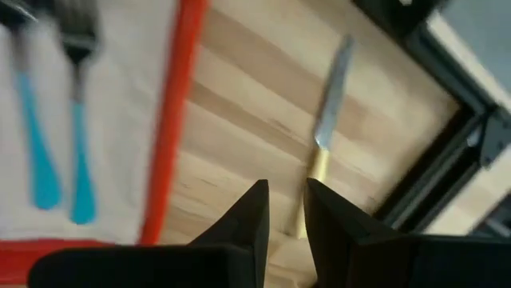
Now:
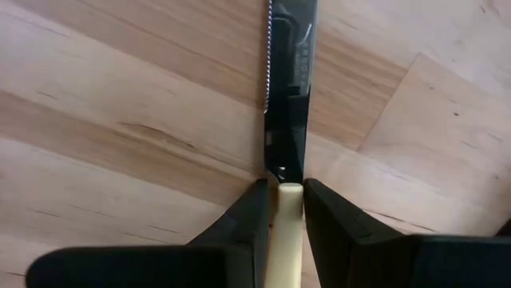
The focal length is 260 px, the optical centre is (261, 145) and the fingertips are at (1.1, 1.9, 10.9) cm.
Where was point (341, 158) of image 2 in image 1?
[342, 141]
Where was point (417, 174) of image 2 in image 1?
[369, 151]
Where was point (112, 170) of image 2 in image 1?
[260, 137]
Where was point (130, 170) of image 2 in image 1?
[266, 138]
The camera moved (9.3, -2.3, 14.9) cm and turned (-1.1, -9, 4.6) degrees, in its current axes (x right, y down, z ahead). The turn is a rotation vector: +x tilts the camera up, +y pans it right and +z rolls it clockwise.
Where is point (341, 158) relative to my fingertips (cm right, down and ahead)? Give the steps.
Match in image 1: (342, 141)
Lens distortion: small
With the camera's turn undone = (342, 141) rotated by (1.1, 9, -4.6) degrees = (389, 127)
Disparity in x = 389 - 341 = 48 px
Pixels from centre = 389 - 261 = 128 px
Depth = (focal length * move right - pixels from centre * move ahead) / disparity = (260 * 9.3 - 128 * 14.9) / 48 = (2418 - 1907.2) / 48 = 510.8 / 48 = 10.6 cm
Right of the camera = (x - centre x) * depth / focal length = (341 - 261) * 10.6 / 260 = 3.3 cm
Down from the camera = (y - centre y) * depth / focal length = (158 - 145) * 10.6 / 260 = 0.5 cm
From the fingertips = (right, down, depth) - fingertips = (3.3, 0.5, 10.6) - (1.1, 1.9, 10.9) = (2.2, -1.4, -0.3) cm
Would closing now pinch that exact spot? maybe
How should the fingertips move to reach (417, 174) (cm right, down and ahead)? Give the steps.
Match in image 1: (369, 151)
Lens distortion: small
With the camera's turn undone = (369, 151) rotated by (1.1, 9, -4.6) degrees = (421, 135)
Disparity in y = 135 - 174 = -39 px
Pixels from centre = 135 - 145 = -10 px
Depth = (focal length * move down - pixels from centre * move ahead) / disparity = (260 * (-2.3) - (-10) * 14.9) / (-39) = (-598 - (-149)) / (-39) = -449 / (-39) = 11.5 cm
Right of the camera = (x - centre x) * depth / focal length = (417 - 261) * 11.5 / 260 = 6.9 cm
Down from the camera = (y - centre y) * depth / focal length = (174 - 145) * 11.5 / 260 = 1.3 cm
From the fingertips = (right, down, depth) - fingertips = (6.9, 1.3, 11.5) - (1.1, 1.9, 10.9) = (5.8, -0.6, 0.6) cm
Would closing now pinch that exact spot? no
